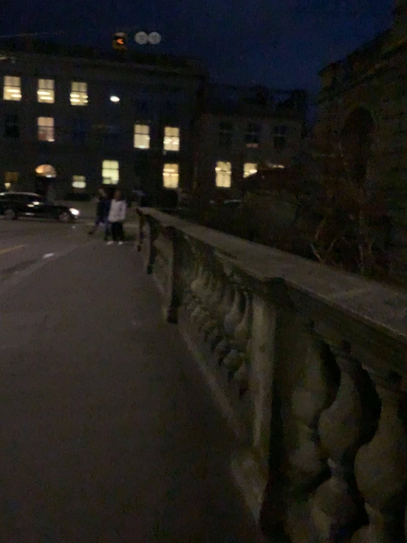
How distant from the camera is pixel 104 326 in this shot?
4.58 metres

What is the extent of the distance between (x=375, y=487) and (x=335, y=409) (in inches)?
11.3

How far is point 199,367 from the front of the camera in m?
3.44

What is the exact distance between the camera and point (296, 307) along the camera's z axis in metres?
1.69

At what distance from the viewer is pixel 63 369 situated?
3461 mm

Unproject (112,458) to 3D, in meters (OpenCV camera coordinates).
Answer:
(-0.45, 0.97, 2.29)

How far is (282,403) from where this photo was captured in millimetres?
1847

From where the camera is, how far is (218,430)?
2.58 metres

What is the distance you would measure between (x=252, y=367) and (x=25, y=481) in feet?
3.89

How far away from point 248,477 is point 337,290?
1.11 meters

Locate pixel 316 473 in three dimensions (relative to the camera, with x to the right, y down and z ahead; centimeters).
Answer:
(44, 80, 176)

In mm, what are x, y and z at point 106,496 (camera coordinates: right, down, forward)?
(-426, 1016, 2004)

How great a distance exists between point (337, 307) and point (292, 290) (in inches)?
15.6

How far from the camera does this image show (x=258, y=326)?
1866mm

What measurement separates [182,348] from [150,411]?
1.25m

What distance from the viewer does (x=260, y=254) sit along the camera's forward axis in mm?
2084

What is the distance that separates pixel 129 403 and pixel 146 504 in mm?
989

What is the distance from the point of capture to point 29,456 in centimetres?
229
